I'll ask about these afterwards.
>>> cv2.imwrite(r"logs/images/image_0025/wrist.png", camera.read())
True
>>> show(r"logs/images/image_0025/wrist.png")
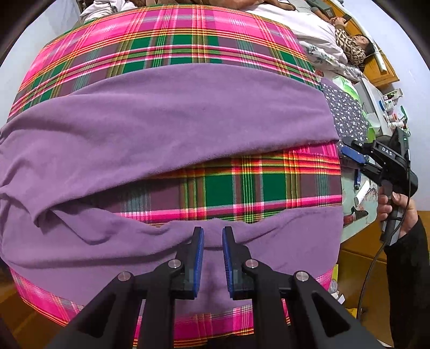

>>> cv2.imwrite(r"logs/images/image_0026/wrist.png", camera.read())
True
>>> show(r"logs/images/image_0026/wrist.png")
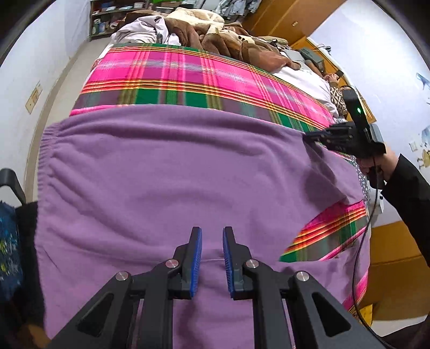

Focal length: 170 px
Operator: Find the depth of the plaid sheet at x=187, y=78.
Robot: 23.4 cm
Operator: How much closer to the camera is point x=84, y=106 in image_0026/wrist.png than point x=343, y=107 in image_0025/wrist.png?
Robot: 17.2 cm
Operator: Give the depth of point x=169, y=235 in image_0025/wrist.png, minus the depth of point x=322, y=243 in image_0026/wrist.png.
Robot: -6.7 cm
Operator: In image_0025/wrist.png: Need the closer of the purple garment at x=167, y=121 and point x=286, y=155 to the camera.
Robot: the purple garment at x=167, y=121
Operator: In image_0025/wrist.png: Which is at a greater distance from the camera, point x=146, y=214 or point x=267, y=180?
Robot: point x=267, y=180
